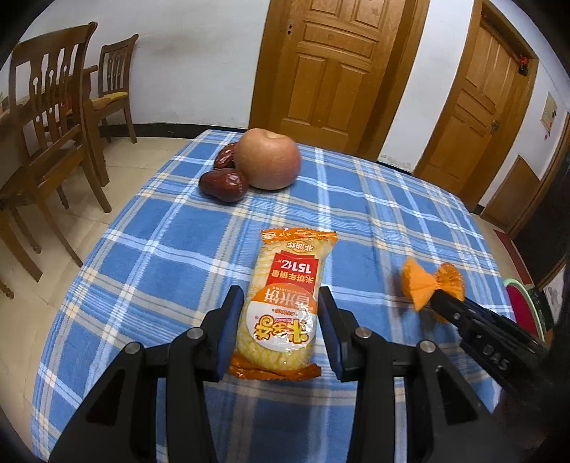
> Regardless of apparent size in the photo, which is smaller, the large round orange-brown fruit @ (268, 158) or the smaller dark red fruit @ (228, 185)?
smaller dark red fruit
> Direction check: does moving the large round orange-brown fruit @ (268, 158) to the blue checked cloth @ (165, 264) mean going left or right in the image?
left
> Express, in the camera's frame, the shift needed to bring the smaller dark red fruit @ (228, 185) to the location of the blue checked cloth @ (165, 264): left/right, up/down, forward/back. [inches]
1.7 left, 2.8 down, 1.8 back
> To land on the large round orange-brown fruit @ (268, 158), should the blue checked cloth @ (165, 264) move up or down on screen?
up
